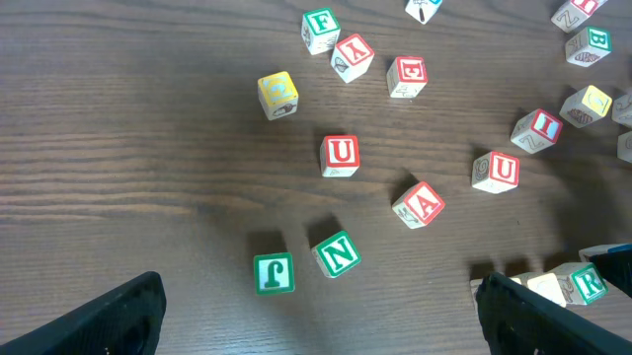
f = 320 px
How far left/right, up/down and in/out from the fingertips is the yellow-faced cube @ <277, 90> in millimeters? A rough figure will do. Digits only. Count right and up and forward as positive.
(-37, +15, +231)
gripper has to go right for the green block @ <273, 264>?
no
The green block @ <273, 264>: how far in front of the fingers, along the direction the hand points in millimeters? A rough figure will do. Digits only.
126
